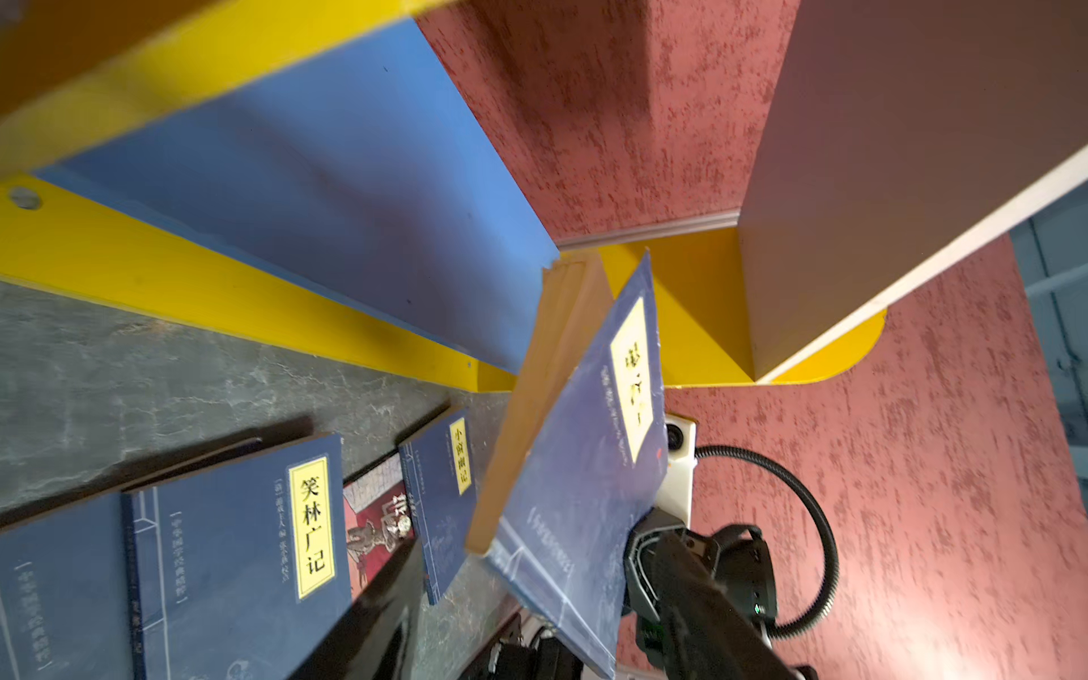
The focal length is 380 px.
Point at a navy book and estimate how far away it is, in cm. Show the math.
Location: (436, 461)
Endpoints: (430, 421), (455, 575)
Apparent size = sqrt((455 - 430)**2 + (575 - 421)**2) = 156 px
True size ~ 19.1 cm
Depth = focal length * true size / apparent size = 380 * 19.1 / 156 = 46.5 cm
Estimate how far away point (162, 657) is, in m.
0.214
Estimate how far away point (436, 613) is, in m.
0.478
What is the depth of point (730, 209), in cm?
86.2
